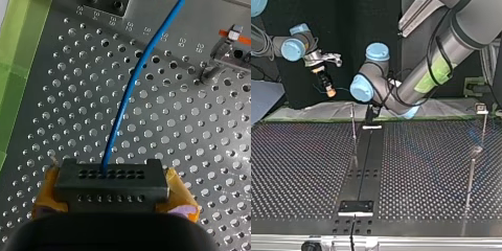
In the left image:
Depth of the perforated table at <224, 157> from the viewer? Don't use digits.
thirty-five centimetres
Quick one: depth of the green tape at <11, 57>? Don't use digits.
thirty-seven centimetres
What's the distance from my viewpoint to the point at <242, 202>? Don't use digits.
thirty-five centimetres
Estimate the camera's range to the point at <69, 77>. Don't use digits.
thirty-six centimetres
